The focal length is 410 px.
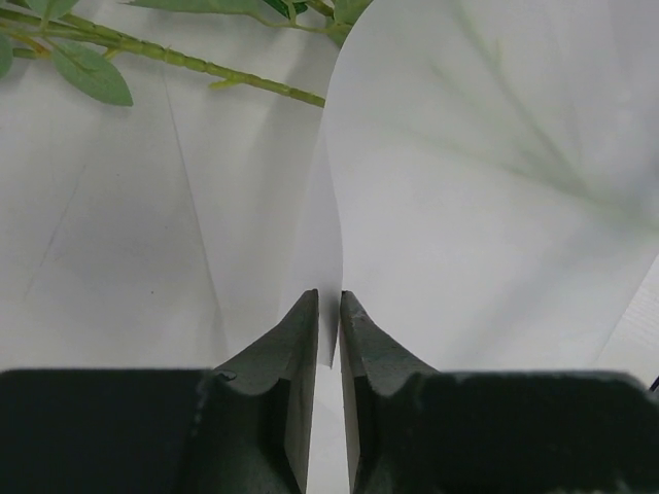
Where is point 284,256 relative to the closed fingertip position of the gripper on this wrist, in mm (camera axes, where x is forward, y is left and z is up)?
(84, 26, 15)

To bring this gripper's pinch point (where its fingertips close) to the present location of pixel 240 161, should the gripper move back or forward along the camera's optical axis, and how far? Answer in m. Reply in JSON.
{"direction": "forward", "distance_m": 0.065}

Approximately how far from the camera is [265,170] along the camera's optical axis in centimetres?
21.8

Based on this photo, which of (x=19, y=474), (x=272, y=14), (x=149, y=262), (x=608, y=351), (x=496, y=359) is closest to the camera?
(x=19, y=474)

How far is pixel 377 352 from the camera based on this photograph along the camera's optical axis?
0.087m

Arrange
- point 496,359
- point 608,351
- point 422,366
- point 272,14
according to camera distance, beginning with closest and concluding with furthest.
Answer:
1. point 422,366
2. point 272,14
3. point 496,359
4. point 608,351

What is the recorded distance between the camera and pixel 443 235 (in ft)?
0.819

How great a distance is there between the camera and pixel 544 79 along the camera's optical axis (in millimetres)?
235

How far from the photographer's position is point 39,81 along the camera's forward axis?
0.187 m

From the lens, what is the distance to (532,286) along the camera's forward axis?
275 millimetres

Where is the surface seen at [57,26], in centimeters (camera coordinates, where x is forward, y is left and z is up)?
(16.9, 11.7, 9.6)

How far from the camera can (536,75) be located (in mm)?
234

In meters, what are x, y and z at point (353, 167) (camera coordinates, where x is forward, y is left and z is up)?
(0.226, -0.012, 0.048)

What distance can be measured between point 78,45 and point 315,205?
0.130 metres

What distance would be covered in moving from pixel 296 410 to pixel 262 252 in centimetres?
16.6

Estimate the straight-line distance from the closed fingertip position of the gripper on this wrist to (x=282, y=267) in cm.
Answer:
9.0

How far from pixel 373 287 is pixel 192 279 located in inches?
4.21

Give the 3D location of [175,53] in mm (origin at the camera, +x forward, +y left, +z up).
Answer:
(192, 75, 96)

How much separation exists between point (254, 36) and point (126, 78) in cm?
6.5

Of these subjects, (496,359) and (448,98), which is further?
(496,359)

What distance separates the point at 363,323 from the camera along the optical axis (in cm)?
10.7

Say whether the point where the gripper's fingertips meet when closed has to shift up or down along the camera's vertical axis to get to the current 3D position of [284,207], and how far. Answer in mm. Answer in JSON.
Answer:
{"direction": "up", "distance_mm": 43}

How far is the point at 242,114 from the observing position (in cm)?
20.8

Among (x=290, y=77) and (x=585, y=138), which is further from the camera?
(x=585, y=138)

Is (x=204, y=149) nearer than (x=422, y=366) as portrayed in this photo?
No
